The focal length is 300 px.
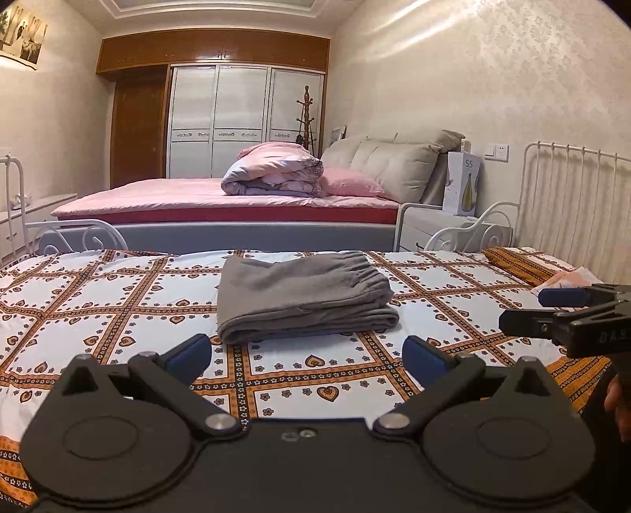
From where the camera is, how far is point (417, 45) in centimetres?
165.5

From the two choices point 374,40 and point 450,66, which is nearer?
point 450,66

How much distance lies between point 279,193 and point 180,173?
104.17 inches

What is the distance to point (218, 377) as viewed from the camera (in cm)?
32.9

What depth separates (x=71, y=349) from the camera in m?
0.319

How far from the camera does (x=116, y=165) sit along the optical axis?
335.2 centimetres

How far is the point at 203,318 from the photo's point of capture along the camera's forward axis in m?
0.460

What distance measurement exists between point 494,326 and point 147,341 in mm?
610

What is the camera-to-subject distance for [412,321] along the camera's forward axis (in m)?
0.499

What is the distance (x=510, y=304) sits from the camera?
0.583 meters

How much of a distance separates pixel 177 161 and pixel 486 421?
405.5 cm

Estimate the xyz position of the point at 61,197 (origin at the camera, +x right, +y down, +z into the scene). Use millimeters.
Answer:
(-2508, -726, 2134)

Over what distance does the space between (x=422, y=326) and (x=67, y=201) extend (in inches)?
128.02

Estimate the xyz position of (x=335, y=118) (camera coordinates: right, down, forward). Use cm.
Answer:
(34.2, -191.4, 339.1)

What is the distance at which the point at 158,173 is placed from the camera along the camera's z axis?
3.421 m

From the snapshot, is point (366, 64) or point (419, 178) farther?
point (366, 64)

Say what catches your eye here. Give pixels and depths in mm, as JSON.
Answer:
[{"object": "patterned bedspread", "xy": [118, 300], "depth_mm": 474}, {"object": "orange pillow", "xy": [521, 264], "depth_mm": 808}, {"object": "pink bed", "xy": [237, 201], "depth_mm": 1322}, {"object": "rolled quilt", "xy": [272, 174], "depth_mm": 1476}]

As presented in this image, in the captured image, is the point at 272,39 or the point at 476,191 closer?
the point at 476,191
